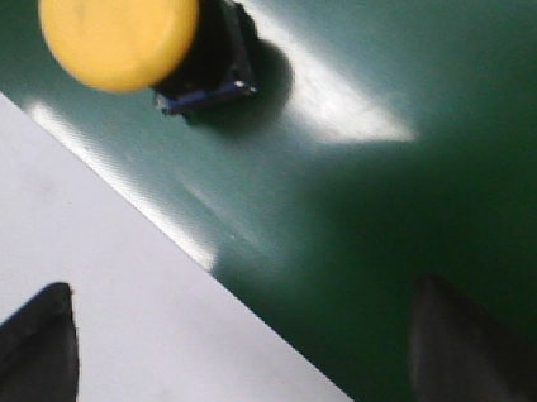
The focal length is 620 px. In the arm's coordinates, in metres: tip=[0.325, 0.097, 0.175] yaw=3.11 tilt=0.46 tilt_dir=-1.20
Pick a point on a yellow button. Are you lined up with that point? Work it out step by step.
Yellow button: pixel (119, 0)
Going straight down, the gripper lands at: (305, 269)
Error right in the image ≈ -0.030 m
Error up in the image ≈ 0.067 m
Image right, in the arm's axes = (cos(yaw), sin(yaw)) = (cos(3.11), sin(3.11)) = (-1.000, 0.032)
Image up, in the arm's axes = (-sin(yaw), cos(yaw)) = (-0.032, -1.000)
Move = error right × image right + error up × image up = -0.030 × (-1.000, 0.032) + 0.067 × (-0.032, -1.000) = (0.028, -0.068) m
Target = tip + move = (0.325, 0.097) + (0.028, -0.068) = (0.353, 0.029) m
Distance to move = √(0.028² + (-0.068)²) = 0.074 m
Lined up (within 0.02 m)? 0.074 ≥ 0.02, so no
